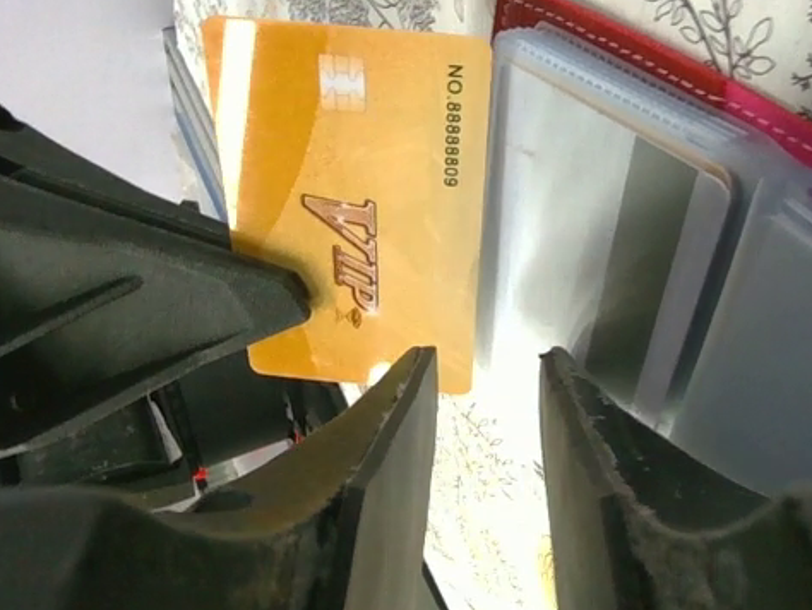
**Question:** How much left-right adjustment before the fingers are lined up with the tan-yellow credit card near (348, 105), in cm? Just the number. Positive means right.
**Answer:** -2.7

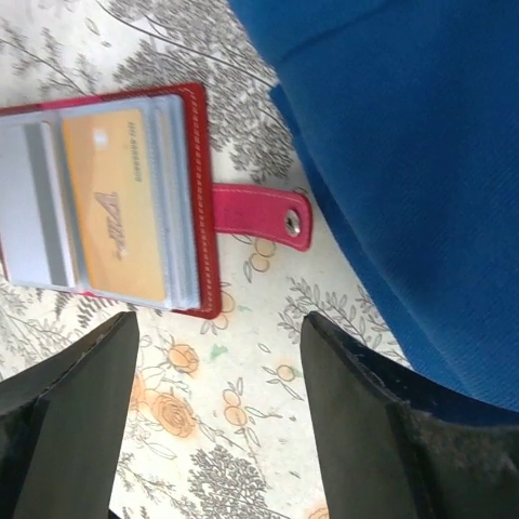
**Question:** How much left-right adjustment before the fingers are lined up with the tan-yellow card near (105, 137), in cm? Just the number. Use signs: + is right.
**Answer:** -5.0

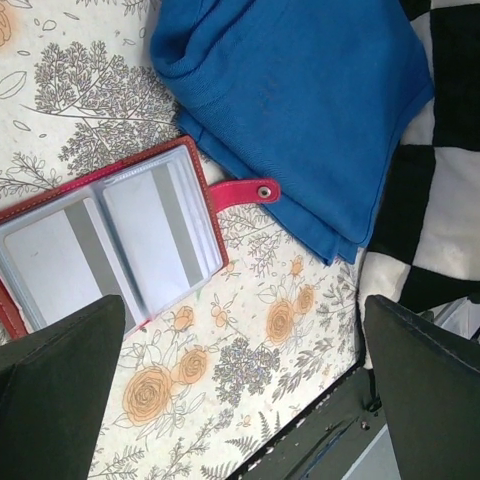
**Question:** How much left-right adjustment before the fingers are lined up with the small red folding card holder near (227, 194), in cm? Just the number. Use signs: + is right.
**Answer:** -1.7

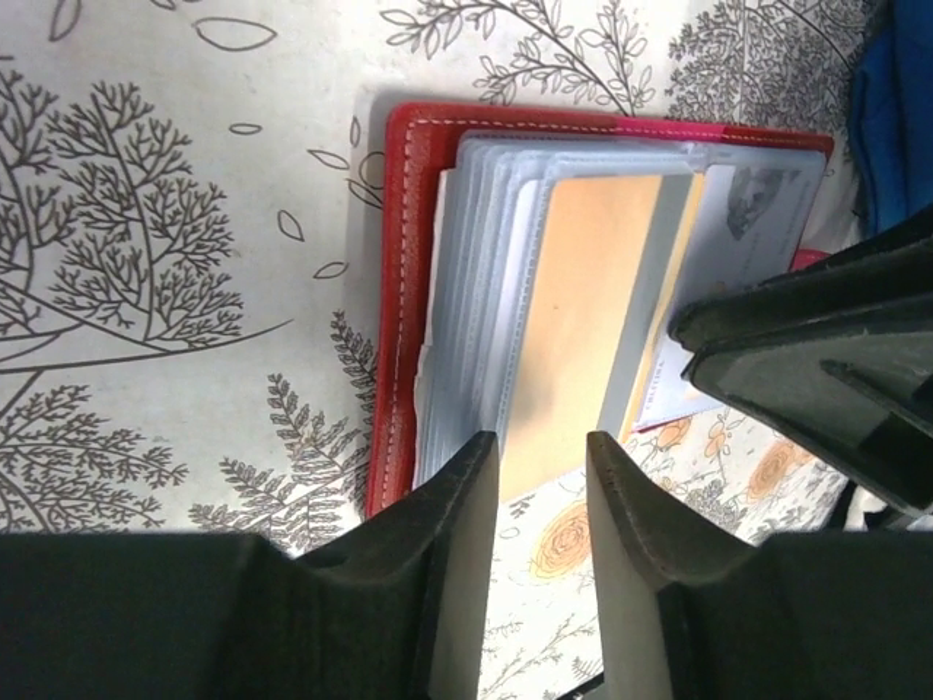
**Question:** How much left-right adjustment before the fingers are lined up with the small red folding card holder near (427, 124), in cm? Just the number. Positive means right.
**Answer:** -2.1

